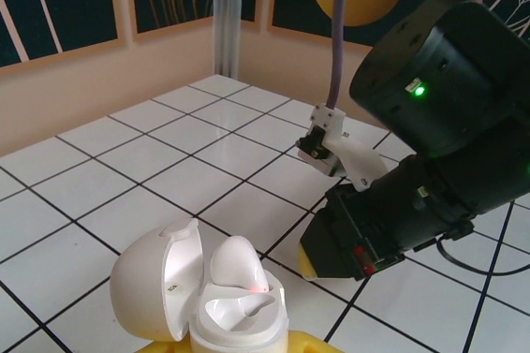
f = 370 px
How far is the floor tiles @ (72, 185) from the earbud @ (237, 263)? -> Approx. 44.4 cm
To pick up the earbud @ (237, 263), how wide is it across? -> Approx. 1.3 cm
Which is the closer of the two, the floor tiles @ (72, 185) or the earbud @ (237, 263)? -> The earbud
